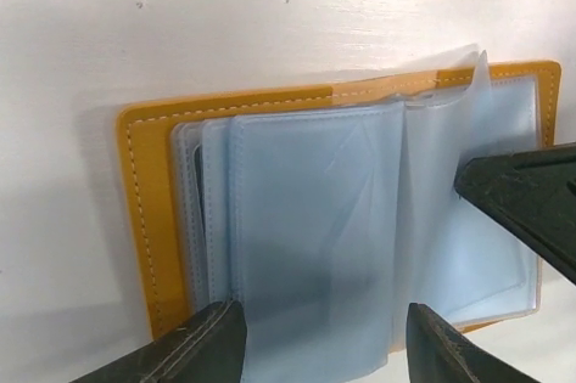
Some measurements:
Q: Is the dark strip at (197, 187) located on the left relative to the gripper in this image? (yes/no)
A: Yes.
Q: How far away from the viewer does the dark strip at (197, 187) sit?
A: 5.6 inches.
